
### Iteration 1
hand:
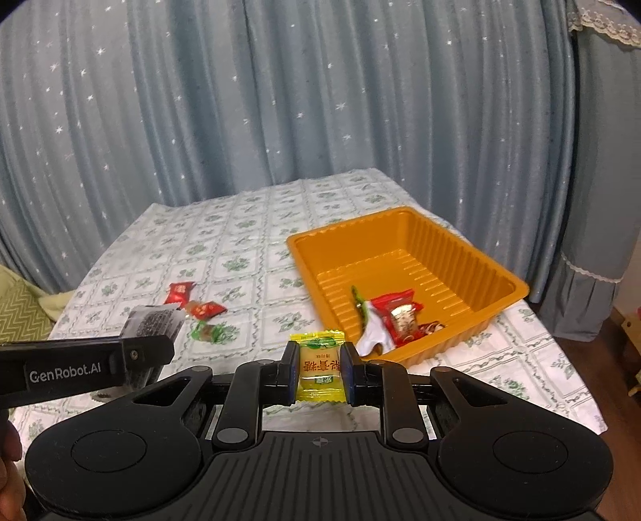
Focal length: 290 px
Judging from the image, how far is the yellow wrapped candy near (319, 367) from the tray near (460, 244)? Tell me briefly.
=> Just about 308 millimeters.
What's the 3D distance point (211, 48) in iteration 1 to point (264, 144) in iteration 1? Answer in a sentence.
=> It's about 368 millimeters.
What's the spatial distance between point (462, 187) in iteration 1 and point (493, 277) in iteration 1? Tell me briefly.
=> Looks like 782 millimeters.

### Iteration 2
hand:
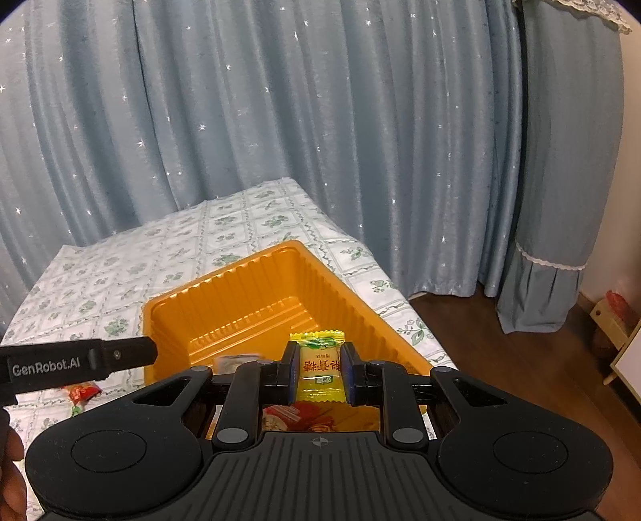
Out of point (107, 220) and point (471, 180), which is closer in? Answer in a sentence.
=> It's point (107, 220).
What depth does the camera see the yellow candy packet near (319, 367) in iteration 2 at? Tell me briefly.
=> 131 millimeters, roughly.
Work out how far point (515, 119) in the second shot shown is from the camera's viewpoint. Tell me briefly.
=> Looks like 816 millimeters.

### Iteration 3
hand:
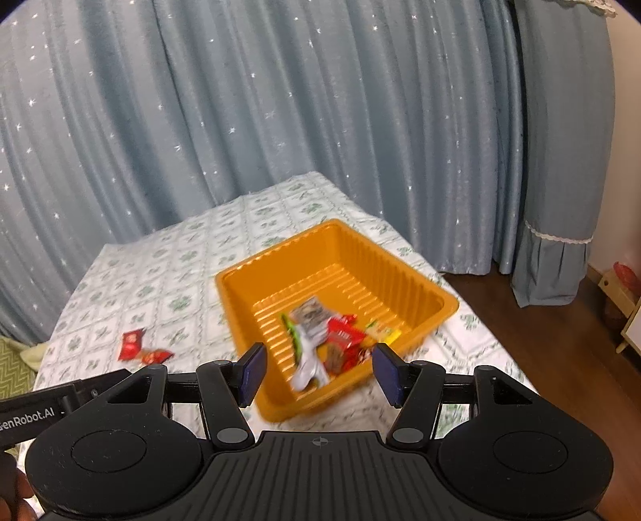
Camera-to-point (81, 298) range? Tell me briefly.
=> 642 millimeters.
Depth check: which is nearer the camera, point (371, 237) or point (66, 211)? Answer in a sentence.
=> Point (371, 237) is the nearer one.
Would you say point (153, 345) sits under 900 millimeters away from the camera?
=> yes
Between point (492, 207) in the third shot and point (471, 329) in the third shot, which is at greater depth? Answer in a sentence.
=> Point (492, 207) in the third shot is the more distant one.
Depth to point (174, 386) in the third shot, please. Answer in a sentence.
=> It's roughly 82 millimeters from the lens.
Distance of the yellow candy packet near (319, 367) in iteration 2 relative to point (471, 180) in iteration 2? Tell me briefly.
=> ~1162 millimeters
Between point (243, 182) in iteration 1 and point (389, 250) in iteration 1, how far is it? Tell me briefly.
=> Straight line: 607 millimeters.
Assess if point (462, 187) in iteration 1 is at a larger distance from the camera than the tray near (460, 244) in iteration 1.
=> yes
